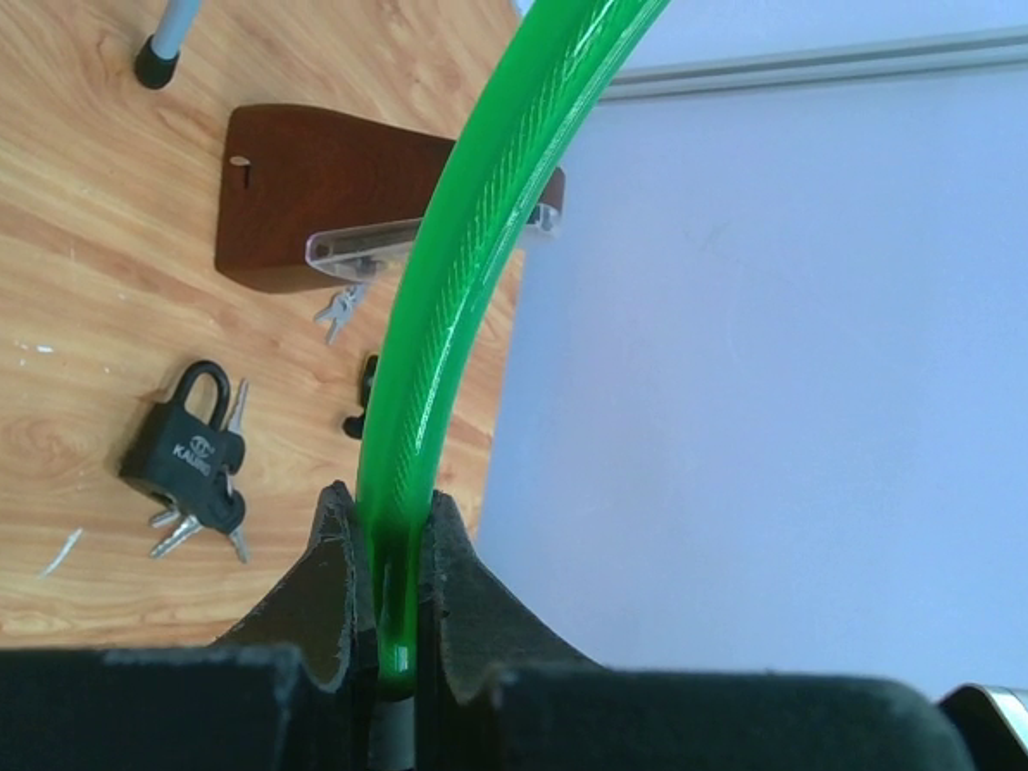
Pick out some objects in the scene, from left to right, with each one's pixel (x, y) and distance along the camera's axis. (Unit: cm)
1. small black object: [154, 71], 38.6 cm
2. black padlock: [176, 457], 41.7 cm
3. brown wooden block: [290, 173], 43.5 cm
4. silver key: [342, 306], 57.9 cm
5. clear plastic piece: [357, 254], 43.9 cm

